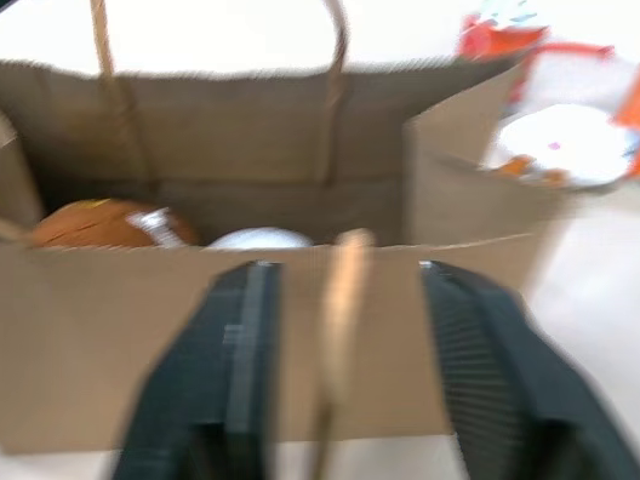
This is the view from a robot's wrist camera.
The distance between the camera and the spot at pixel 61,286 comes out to 128 millimeters.
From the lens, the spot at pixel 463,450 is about 79 millimeters away.
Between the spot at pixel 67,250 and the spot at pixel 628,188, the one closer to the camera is the spot at pixel 67,250.
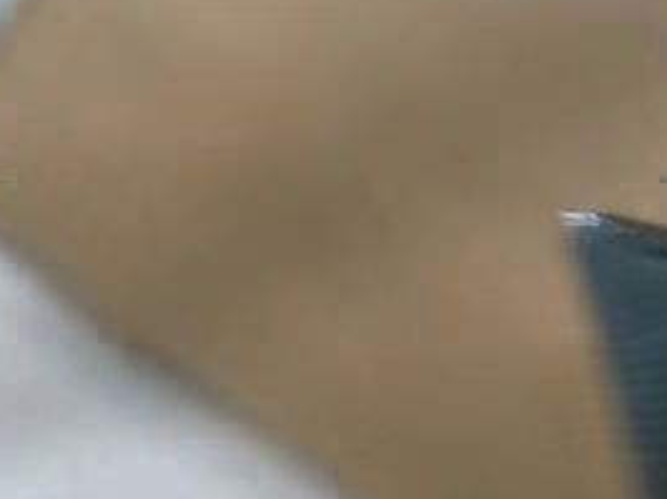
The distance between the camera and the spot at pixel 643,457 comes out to 95 millimeters.
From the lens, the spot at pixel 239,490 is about 210 millimeters away.
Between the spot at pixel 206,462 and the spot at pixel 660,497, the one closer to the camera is the spot at pixel 660,497.
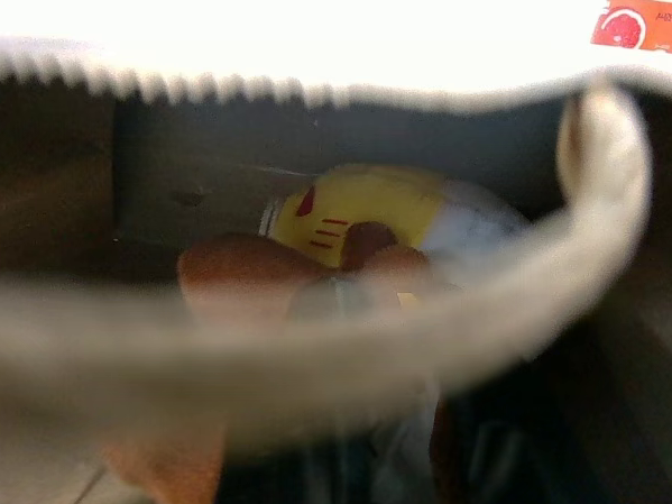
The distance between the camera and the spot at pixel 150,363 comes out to 82 millimeters.
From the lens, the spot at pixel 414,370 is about 73 millimeters away.
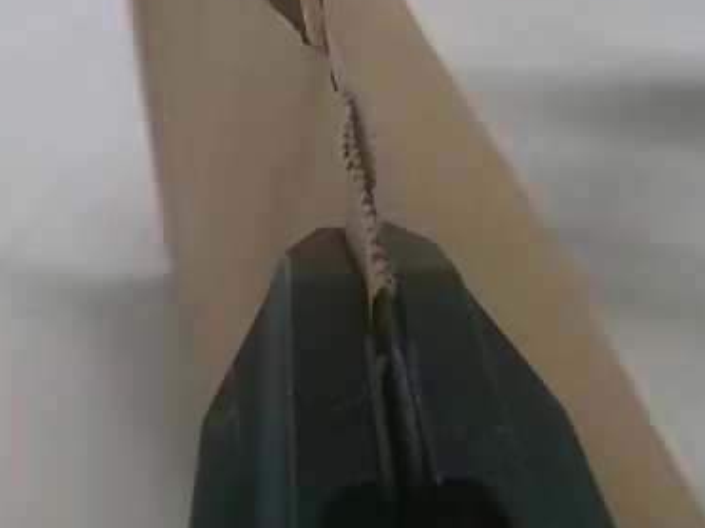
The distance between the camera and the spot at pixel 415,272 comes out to 76 millimeters.
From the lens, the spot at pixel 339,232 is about 82 millimeters away.
